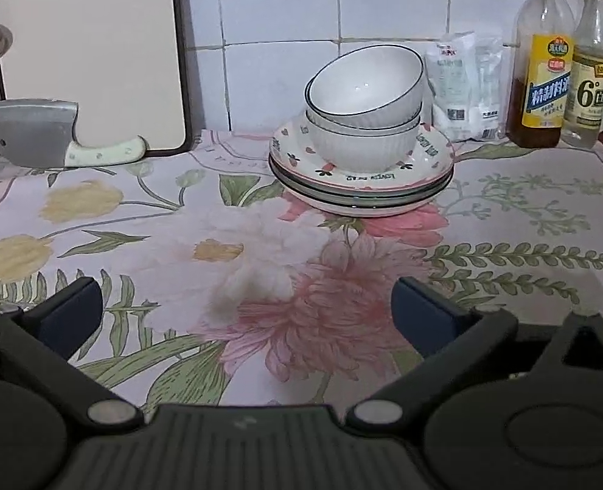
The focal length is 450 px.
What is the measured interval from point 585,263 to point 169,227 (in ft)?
1.372

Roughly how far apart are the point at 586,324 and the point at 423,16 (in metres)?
0.555

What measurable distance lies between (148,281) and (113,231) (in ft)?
0.299

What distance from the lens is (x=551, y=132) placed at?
56.8 centimetres

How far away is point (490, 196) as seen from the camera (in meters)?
0.480

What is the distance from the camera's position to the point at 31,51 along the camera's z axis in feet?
1.594

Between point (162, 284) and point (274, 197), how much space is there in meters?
0.165

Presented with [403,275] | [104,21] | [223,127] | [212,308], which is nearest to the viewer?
[212,308]

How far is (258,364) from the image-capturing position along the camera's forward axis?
0.313 metres

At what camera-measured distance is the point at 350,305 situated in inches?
14.16

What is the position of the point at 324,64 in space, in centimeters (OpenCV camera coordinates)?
(3.4, -23.7, 56.7)

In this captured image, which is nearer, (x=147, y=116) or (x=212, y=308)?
(x=212, y=308)

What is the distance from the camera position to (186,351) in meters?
0.320

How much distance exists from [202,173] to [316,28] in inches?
9.39

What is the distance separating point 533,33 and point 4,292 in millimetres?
685

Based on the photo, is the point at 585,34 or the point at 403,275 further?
the point at 585,34

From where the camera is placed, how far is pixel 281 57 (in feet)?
1.835

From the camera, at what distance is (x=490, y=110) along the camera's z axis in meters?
0.563

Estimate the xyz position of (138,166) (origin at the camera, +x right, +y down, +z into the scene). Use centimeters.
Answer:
(-20.1, -9.5, 53.0)

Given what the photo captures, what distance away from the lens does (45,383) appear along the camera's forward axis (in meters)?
0.066

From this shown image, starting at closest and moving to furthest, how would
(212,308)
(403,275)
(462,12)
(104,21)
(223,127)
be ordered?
(212,308)
(403,275)
(104,21)
(462,12)
(223,127)

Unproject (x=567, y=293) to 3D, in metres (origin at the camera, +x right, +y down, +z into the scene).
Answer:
(0.238, 0.051, 0.354)

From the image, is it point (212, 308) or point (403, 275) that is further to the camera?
point (403, 275)
